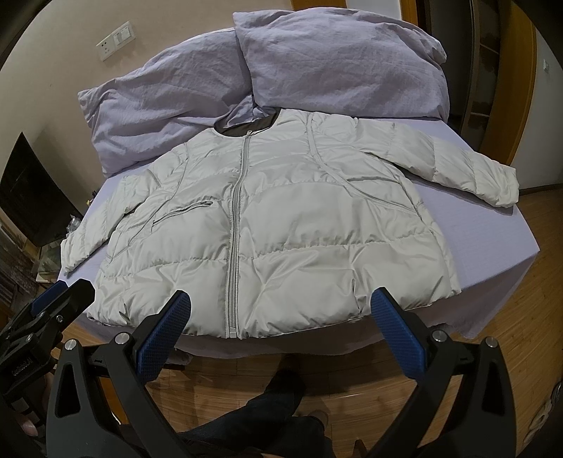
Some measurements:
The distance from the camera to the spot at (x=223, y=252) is 10.4 inches.
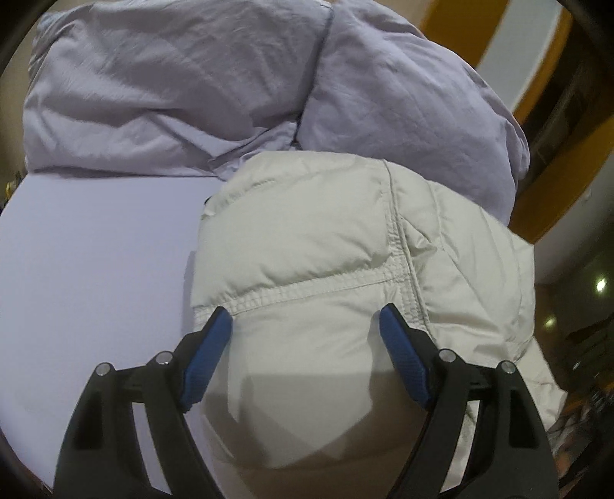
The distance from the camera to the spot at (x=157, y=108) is 9.6 inches.
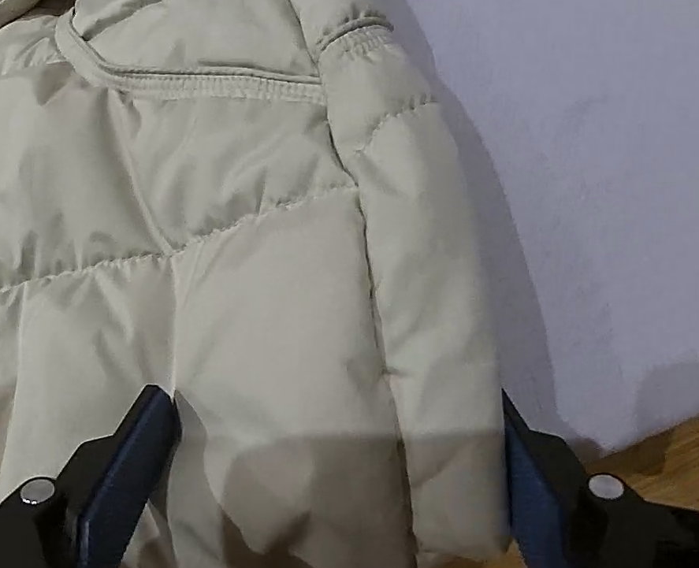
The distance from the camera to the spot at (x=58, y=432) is 4.2 inches.
